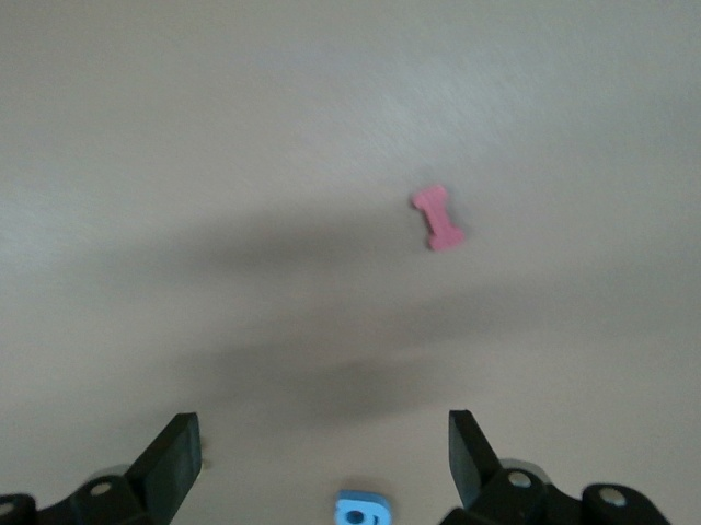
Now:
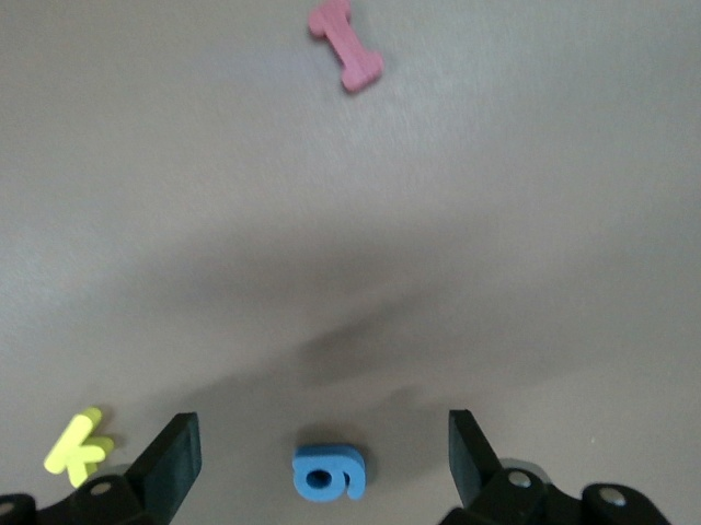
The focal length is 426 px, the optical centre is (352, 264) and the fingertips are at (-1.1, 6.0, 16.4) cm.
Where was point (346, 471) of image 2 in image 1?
[376, 514]
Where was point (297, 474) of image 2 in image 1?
[338, 511]
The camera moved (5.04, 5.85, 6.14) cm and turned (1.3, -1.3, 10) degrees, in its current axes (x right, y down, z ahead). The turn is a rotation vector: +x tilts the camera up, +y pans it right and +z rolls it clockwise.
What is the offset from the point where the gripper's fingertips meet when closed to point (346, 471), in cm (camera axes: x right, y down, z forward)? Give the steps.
Same point in image 1: (376, 514)
Lens distortion: small
With the camera's turn undone = (376, 514) rotated by (-1.3, 1.3, -10) degrees = (431, 519)
Disparity in x = 431 - 346 = 85 px
Pixels from centre = 431 - 352 = 79 px
Depth = (focal length * move right - pixels from centre * move ahead) / disparity = (426 * 5.04 - 79 * 6.14) / 85 = (2147.04 - 485.06) / 85 = 1661.98 / 85 = 19.6 cm
Right of the camera = (x - centre x) * depth / focal length = (346 - 352) * 19.6 / 426 = -0.3 cm
Down from the camera = (y - centre y) * depth / focal length = (471 - 264) * 19.6 / 426 = 9.5 cm
Offset = (right, down, depth) - fingertips = (-0.3, 9.5, 19.6) - (-1.1, 6.0, 16.4) = (0.8, 3.5, 3.2) cm
Between the fingers? no
